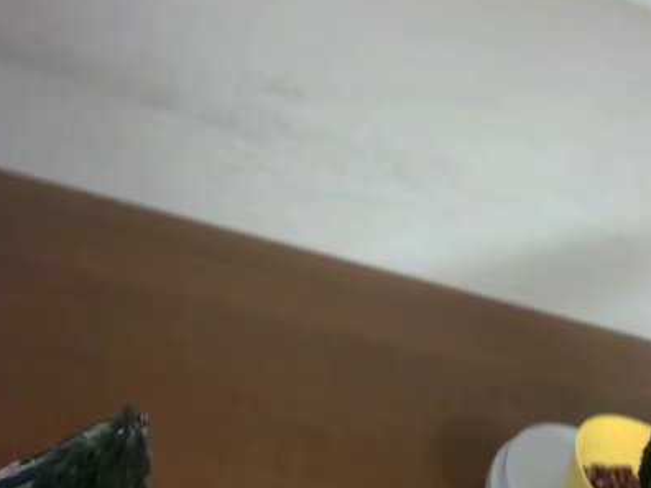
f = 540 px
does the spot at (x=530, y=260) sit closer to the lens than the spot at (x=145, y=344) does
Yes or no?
No.
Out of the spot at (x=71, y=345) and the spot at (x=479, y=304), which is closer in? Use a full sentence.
Of the spot at (x=71, y=345) and the spot at (x=479, y=304), the camera is closer to the spot at (x=71, y=345).
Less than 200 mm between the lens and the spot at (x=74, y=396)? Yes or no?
No.
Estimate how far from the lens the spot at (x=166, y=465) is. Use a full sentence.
By my estimate, the spot at (x=166, y=465) is 335 mm from the camera.
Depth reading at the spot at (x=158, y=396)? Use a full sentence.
The camera depth at the spot at (x=158, y=396) is 383 mm.
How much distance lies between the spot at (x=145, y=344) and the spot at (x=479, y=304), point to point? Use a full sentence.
Measured point to point, the spot at (x=145, y=344) and the spot at (x=479, y=304) are 374 mm apart.
